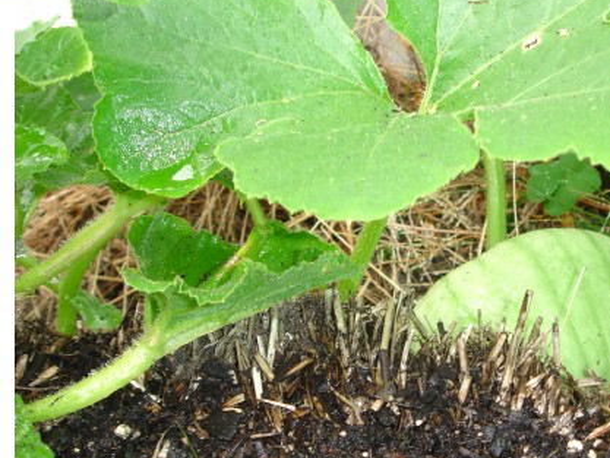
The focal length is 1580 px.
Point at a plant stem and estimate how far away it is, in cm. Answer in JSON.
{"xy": [101, 379], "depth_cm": 116.3}
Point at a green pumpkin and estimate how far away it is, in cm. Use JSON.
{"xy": [572, 299], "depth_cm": 127.8}
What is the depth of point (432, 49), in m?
1.197
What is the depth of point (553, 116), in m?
1.067
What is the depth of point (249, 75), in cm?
116.7
